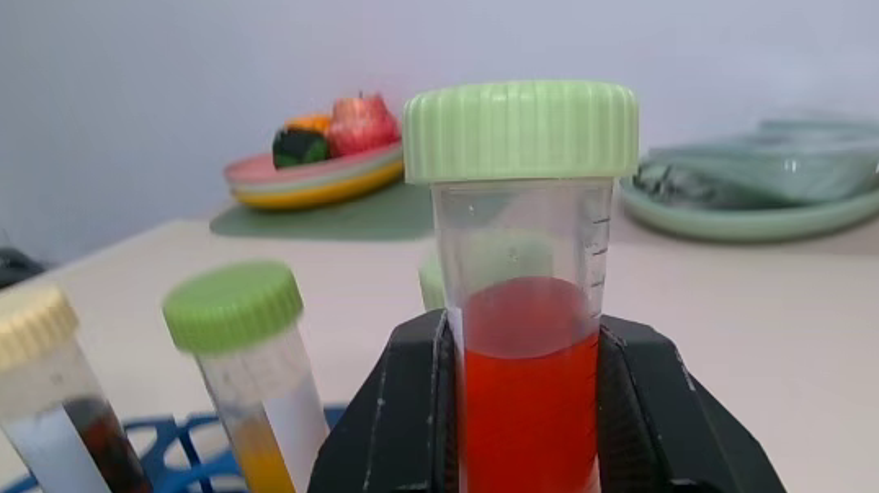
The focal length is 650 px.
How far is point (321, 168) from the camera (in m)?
0.612
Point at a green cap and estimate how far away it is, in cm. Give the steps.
Location: (226, 309)
Edge pixels: (168, 329), (297, 286)
Apparent span = sqrt((297 - 168)^2 + (329 - 286)^2) = 136 px
Real span ≈ 3.2 cm
Depth = focal length * real span / apparent span = 650 * 3.2 / 136 = 15.3 cm
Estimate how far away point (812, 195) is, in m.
0.388
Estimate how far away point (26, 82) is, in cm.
93.5
